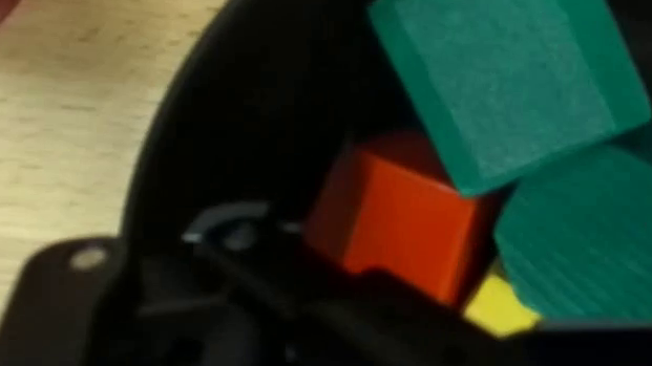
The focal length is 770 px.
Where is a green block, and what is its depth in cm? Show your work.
Position in the image: (496, 27)
Endpoints: (414, 106), (608, 10)
Size in the image = sqrt((608 - 414)^2 + (106 - 10)^2) = 216 px
Physical size: about 3.6 cm
Depth = focal length * physical size / size in the image = 770 * 3.6 / 216 = 12.8 cm
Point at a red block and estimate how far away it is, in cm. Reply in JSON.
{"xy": [393, 221], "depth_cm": 14.8}
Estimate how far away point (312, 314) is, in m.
0.094
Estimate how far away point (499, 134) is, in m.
0.132
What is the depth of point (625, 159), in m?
0.141
